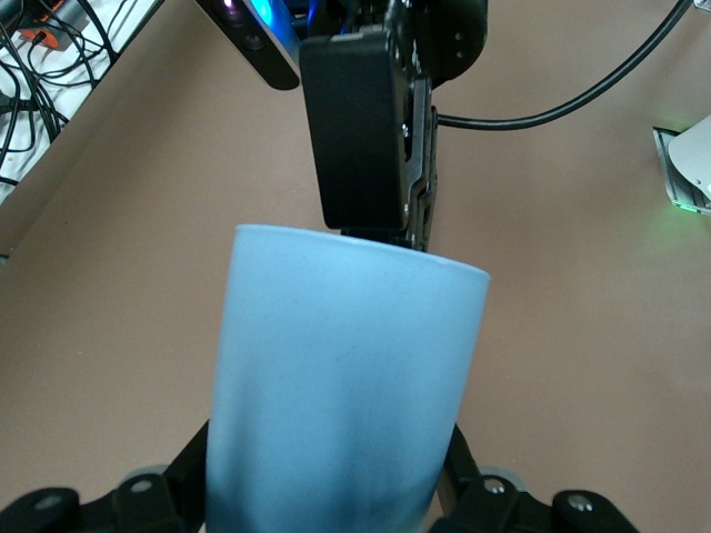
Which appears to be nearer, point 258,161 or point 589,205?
point 258,161

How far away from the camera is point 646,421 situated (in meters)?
0.52

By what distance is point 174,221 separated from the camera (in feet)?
1.75

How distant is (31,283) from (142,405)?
18.9 centimetres

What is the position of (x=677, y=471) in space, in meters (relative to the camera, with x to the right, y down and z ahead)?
(0.368, 0.231, 0.494)

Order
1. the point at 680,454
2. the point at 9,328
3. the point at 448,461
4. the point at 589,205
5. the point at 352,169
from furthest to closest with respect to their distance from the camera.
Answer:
the point at 589,205
the point at 680,454
the point at 9,328
the point at 352,169
the point at 448,461

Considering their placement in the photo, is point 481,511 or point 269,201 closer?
point 481,511

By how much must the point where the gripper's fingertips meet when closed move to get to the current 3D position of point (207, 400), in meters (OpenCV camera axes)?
(-0.147, 0.071, 0.279)

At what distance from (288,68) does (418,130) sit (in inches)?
3.34

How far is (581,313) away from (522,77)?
0.49 meters

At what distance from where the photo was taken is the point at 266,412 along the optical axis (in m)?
0.10

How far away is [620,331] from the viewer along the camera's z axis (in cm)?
57.5

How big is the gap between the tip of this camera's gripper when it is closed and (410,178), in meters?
0.10

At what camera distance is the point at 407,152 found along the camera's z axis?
167 mm

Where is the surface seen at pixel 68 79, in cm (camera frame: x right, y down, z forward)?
(-41.9, -27.7, 61.5)

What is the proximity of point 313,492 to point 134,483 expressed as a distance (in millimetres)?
48

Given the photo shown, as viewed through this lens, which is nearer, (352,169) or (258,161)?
(352,169)

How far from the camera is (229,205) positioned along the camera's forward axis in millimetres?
557

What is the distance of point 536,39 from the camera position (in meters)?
0.89

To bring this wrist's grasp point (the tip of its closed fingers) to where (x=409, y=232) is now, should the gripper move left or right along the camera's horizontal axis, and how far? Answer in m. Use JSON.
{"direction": "right", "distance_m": 0.031}

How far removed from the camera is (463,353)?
0.11 m

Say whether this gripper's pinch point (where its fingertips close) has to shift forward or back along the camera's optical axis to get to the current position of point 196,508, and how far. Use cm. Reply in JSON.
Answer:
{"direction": "back", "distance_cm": 3.7}

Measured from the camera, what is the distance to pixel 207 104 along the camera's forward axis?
0.63 metres

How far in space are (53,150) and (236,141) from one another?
0.23 metres

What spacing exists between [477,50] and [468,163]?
50.1cm

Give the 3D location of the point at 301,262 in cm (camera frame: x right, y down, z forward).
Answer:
(-1.2, -0.2, 9.2)

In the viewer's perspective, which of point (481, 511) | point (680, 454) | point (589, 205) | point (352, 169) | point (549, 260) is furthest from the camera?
point (589, 205)
